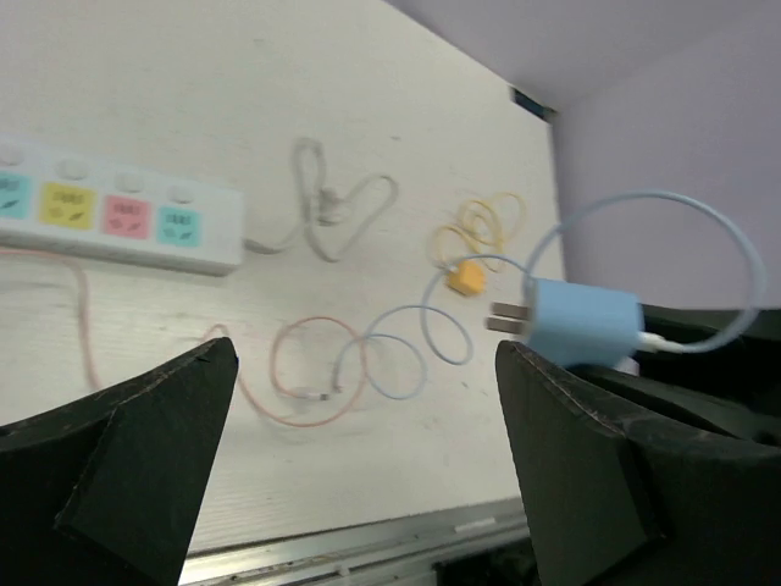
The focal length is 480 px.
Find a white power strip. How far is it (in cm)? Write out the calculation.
Pixel: (66, 202)
Endpoints: (112, 260), (126, 165)
Apparent span = √((126 − 112)² + (260 − 165)²) = 96 px
True span ≈ 8.1 cm
Distance from the camera = focal length × true span / apparent span = 480 × 8.1 / 96 = 40.5 cm
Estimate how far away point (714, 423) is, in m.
0.196
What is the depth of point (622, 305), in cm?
19.8
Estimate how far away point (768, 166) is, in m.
0.673
